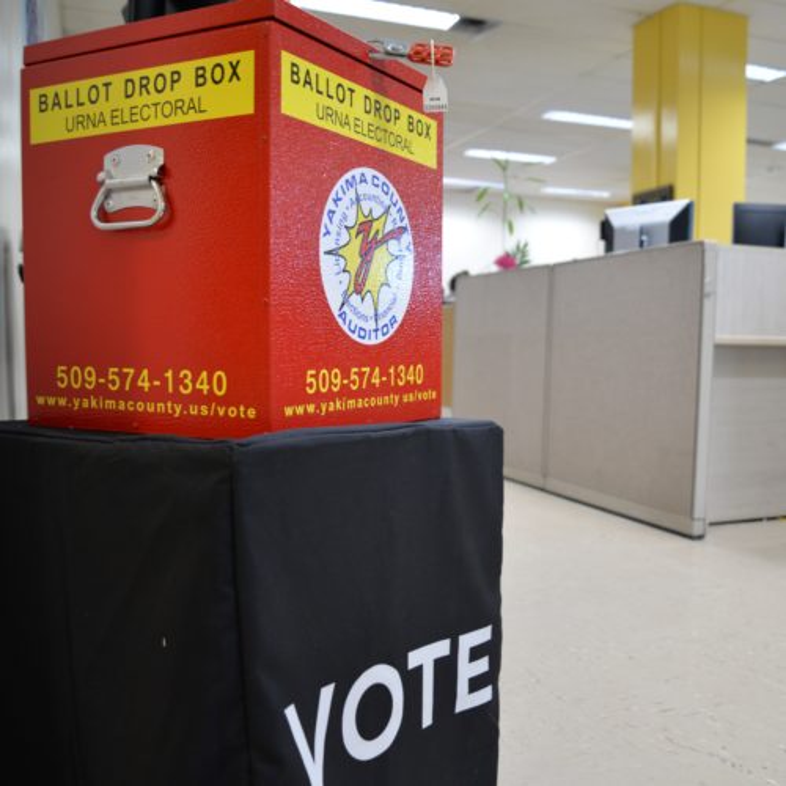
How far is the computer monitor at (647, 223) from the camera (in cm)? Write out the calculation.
Edges: (599, 232), (693, 218)
Physical span: about 38.9 cm
Span in the image = sqrt((693 - 599)^2 + (232 - 218)^2) = 95 px
Focal length: about 750 px
Distance = focal length * physical span / span in the image = 750 * 38.9 / 95 = 307.1 cm
